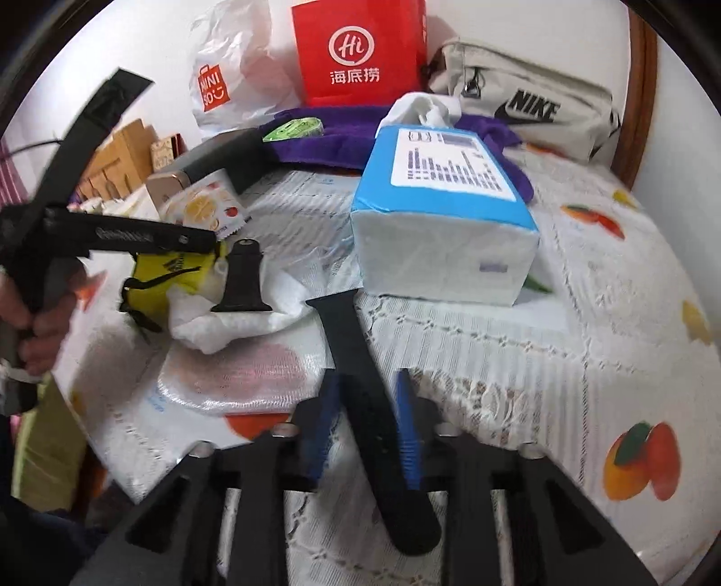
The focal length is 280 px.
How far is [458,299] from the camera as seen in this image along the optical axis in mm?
148

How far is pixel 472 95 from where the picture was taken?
0.340 meters

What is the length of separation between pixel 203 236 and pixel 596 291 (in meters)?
0.283

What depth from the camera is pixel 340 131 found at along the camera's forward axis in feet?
1.214

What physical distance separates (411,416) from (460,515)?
0.040m

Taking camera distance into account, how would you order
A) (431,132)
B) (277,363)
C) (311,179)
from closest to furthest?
(277,363) < (431,132) < (311,179)

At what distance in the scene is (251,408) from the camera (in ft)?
0.383

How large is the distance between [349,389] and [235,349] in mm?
68

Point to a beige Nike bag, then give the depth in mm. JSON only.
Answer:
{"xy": [532, 107], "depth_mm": 307}

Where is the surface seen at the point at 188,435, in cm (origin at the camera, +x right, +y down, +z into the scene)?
(-8.9, 6.4, 10.6)

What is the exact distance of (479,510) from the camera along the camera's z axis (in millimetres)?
43

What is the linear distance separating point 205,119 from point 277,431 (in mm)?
658

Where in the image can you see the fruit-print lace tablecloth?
(585, 315)

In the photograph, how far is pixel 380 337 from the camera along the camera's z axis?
0.140 m

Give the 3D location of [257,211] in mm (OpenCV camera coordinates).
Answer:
(-101, -88, 234)

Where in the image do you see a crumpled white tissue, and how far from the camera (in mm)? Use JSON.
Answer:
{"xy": [234, 320], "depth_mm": 133}

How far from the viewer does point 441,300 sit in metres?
0.152

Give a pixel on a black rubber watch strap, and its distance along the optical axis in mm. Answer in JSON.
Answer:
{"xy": [360, 387], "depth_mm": 120}

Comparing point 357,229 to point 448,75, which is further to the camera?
point 448,75

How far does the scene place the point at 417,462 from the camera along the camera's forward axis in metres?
0.064
